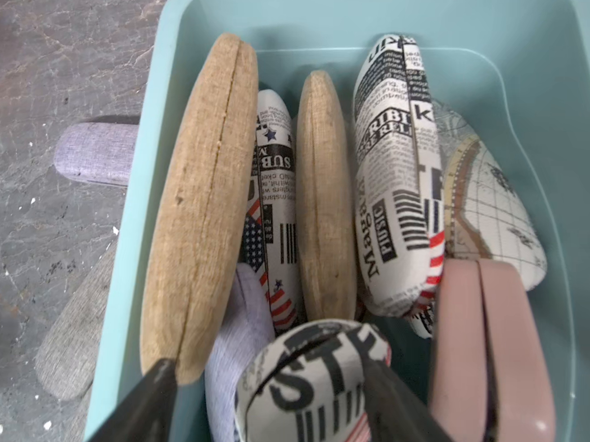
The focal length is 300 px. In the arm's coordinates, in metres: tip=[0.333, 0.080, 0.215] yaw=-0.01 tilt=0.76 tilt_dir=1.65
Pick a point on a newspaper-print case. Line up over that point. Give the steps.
Newspaper-print case: pixel (306, 397)
Going straight down, the gripper lands at: (276, 372)
Error right in the picture ≈ 0.010 m
Error up in the picture ≈ -0.006 m
Picture right, in the arm's axes = (cos(yaw), sin(yaw)) = (cos(-0.01), sin(-0.01)) = (1.000, -0.010)
Picture up, in the arm's axes = (-sin(yaw), cos(yaw)) = (0.010, 1.000)
Move = error right × picture right + error up × picture up = 0.010 × (1.000, -0.010) + (-0.006) × (0.010, 1.000) = (0.010, -0.006) m
Target = tip + move = (0.333, 0.080) + (0.010, -0.006) = (0.343, 0.074) m
Length of the move = √(0.010² + (-0.006)²) = 0.012 m
Lined up before moving (within 0.02 m)? 0.012 < 0.02, so yes
